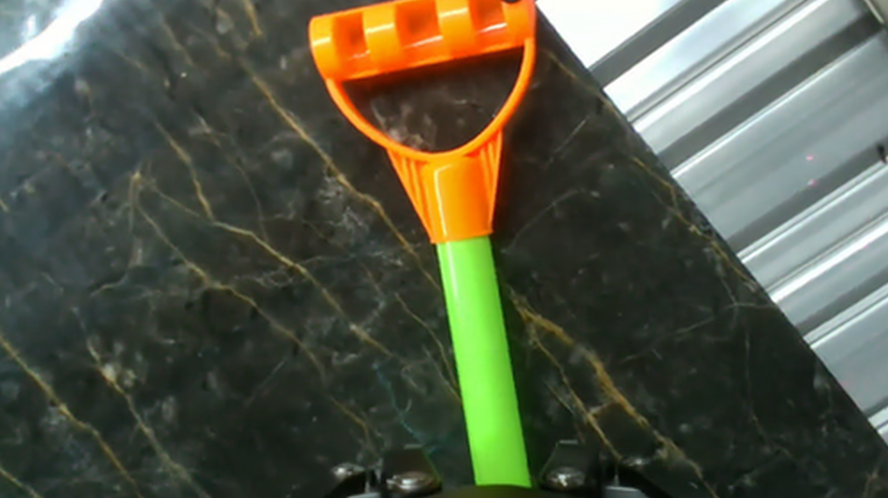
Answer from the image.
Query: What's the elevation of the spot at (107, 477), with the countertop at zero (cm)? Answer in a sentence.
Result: Its height is 0.0 cm.
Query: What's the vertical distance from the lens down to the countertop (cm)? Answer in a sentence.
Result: The camera is at 29.7 cm.
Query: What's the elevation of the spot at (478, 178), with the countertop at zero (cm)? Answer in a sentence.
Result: Its height is 1.7 cm.
